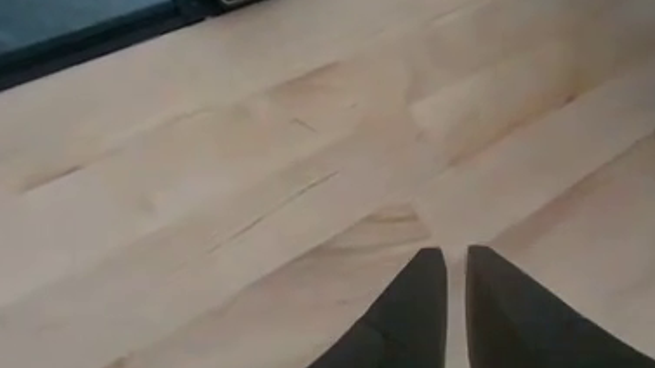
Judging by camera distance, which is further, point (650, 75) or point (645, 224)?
point (650, 75)

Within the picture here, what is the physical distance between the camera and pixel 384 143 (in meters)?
0.323

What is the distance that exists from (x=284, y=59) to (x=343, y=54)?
3.6 centimetres

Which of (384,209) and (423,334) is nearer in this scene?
(423,334)

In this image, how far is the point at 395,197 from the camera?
1.021 feet

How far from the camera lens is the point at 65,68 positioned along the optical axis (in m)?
0.317

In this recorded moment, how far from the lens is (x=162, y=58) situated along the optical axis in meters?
0.327

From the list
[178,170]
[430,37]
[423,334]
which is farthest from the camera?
[430,37]

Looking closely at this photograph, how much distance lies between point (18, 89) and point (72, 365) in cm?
14.3

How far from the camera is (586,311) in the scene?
0.298m

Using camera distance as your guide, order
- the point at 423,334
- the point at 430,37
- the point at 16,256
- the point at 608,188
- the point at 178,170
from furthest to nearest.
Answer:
the point at 430,37, the point at 608,188, the point at 178,170, the point at 16,256, the point at 423,334

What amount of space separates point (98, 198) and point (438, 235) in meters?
0.172

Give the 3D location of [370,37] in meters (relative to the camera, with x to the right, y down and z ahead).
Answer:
(0.028, -0.091, 0.352)

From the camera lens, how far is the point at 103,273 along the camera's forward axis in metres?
0.277

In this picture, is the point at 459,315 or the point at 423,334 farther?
the point at 459,315

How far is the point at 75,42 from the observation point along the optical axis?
1.052ft

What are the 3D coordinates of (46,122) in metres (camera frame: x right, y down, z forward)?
(-0.139, -0.031, 0.304)

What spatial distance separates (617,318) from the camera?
298 mm

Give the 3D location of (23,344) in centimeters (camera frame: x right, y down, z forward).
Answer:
(-12.8, 6.9, 26.2)

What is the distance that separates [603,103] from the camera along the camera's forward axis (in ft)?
1.171

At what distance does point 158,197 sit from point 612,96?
0.948 ft

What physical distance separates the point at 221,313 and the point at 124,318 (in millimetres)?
42

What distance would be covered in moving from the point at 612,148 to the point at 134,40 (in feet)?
0.962
